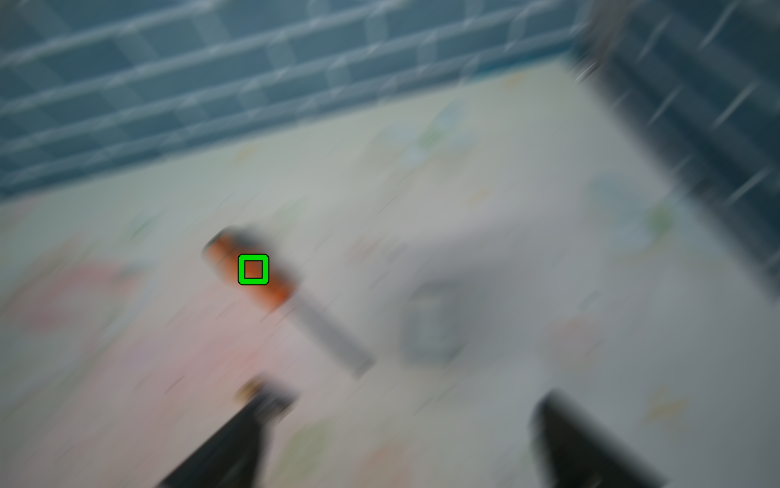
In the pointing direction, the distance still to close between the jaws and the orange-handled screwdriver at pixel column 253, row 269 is 16.5 cm.
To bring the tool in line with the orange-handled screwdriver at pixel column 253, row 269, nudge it left.
